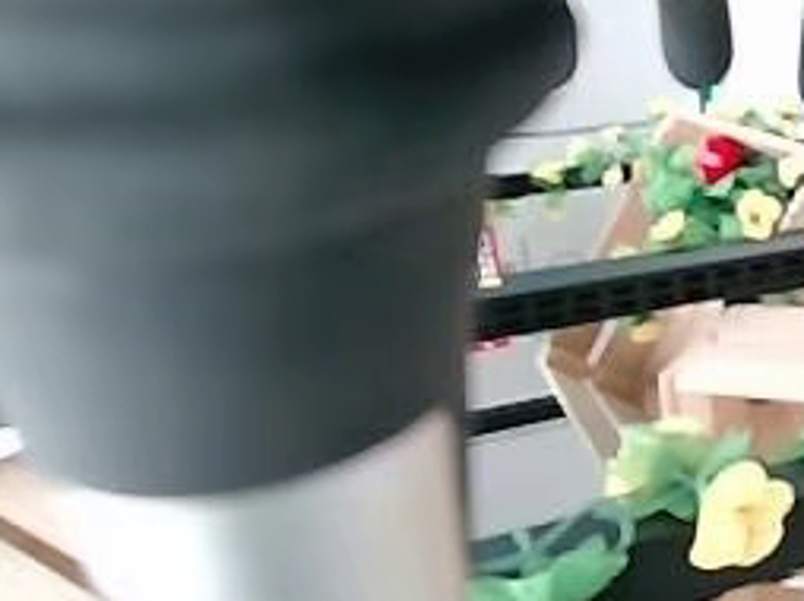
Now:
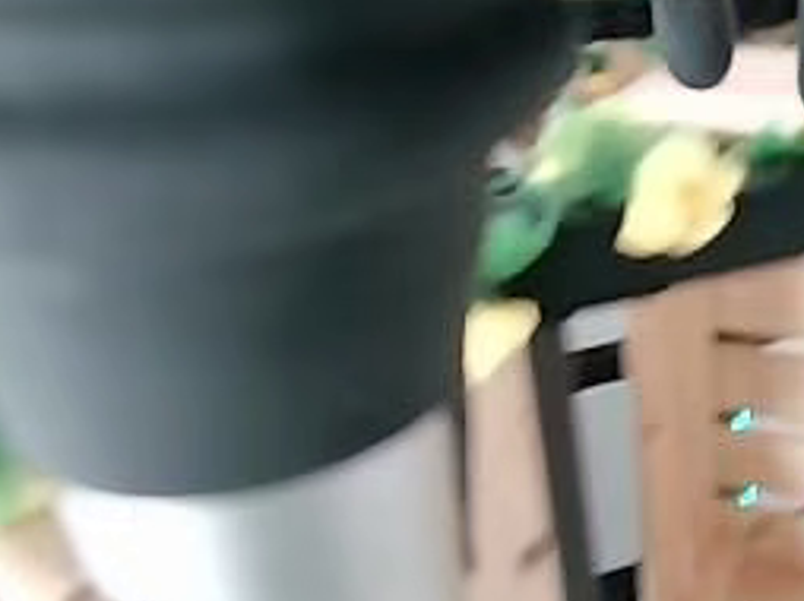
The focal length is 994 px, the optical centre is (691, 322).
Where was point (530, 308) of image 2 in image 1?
out of view
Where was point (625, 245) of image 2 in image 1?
[694, 561]
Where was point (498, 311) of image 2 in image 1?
out of view
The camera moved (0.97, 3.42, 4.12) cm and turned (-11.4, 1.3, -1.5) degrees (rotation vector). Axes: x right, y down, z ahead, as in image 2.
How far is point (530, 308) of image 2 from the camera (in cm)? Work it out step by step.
Match in image 1: out of view, so can't triangulate
Depth ≈ 29.3 cm
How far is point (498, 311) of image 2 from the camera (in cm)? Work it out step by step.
Match in image 1: out of view, so can't triangulate
Depth ≈ 27.9 cm
